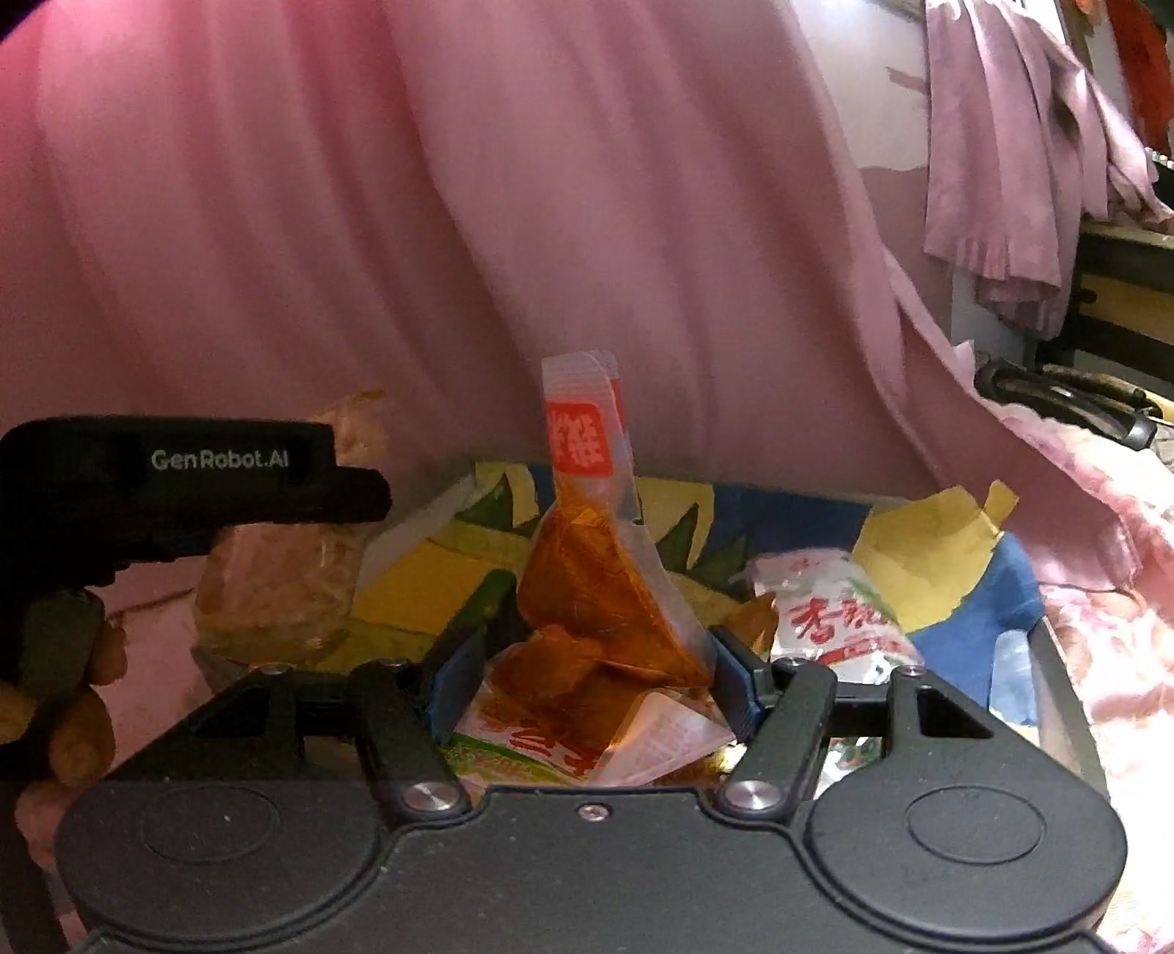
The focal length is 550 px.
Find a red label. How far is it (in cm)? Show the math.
Position in the image: (580, 452)
Edges: (577, 403), (582, 475)
Apparent span = √((582 - 577)² + (475 - 403)²) = 72 px
Physical span ≈ 1.7 cm
Distance from the camera = focal length · physical span / apparent span = 550 · 1.7 / 72 = 13.0 cm
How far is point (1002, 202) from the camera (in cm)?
41.8
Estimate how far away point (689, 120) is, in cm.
29.4
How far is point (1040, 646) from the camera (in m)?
0.173
